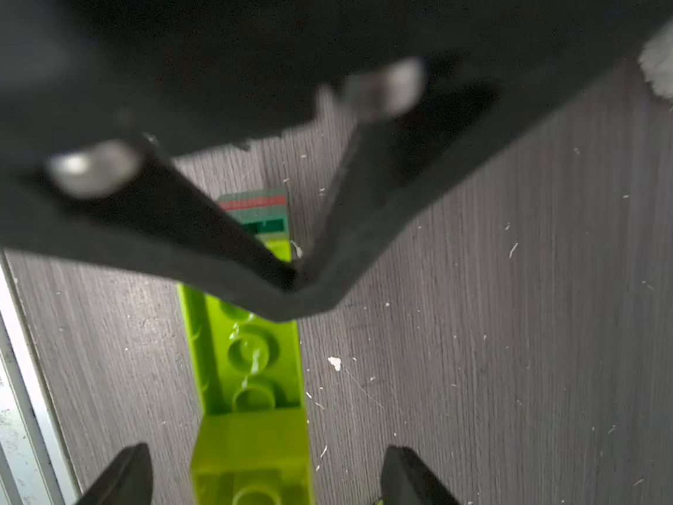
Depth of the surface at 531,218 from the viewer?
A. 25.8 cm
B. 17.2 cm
A. 25.8 cm
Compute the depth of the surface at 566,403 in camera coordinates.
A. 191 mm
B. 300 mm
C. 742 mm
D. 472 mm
B. 300 mm
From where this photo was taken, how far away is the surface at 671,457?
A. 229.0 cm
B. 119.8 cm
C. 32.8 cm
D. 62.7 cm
C. 32.8 cm
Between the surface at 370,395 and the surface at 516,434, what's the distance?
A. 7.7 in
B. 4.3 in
B. 4.3 in
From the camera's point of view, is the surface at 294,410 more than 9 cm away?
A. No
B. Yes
B. Yes
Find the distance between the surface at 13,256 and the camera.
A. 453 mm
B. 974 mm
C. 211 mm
C. 211 mm
